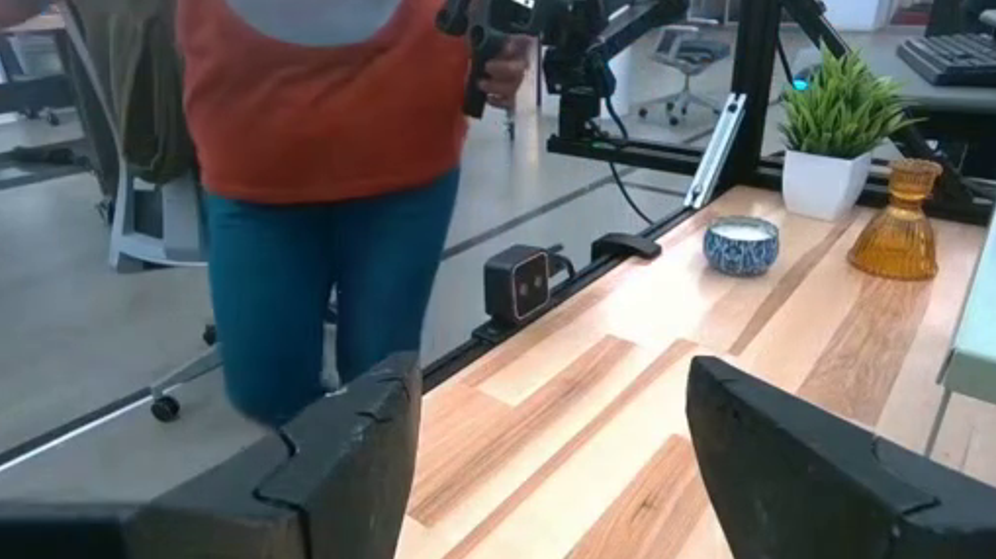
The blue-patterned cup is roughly 5.9 centimeters across.
